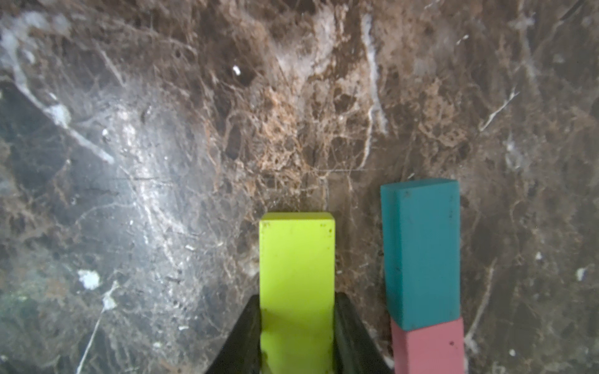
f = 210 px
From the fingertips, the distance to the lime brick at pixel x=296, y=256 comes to 0.028 metres.
